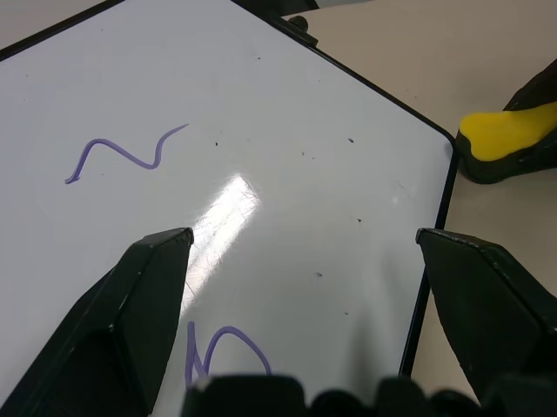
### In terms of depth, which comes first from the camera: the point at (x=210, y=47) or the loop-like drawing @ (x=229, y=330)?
The closer one is the loop-like drawing @ (x=229, y=330).

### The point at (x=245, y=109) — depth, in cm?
The point at (x=245, y=109) sits about 17.1 cm away.

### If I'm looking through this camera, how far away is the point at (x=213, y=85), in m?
0.172 m or so.

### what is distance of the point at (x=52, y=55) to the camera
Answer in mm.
Close to 151 mm.

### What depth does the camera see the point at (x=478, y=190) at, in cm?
Close to 20.7 cm.

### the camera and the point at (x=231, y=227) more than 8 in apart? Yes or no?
no

